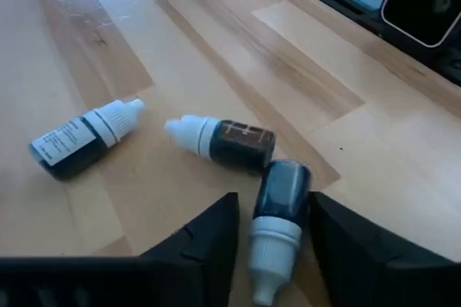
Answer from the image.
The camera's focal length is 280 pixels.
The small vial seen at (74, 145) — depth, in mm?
It's about 103 millimetres away.
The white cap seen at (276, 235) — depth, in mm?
It's about 80 millimetres away.
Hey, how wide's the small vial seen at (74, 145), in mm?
About 17 millimetres, judging by the image.
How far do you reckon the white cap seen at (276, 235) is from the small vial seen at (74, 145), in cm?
8.1 centimetres or so.
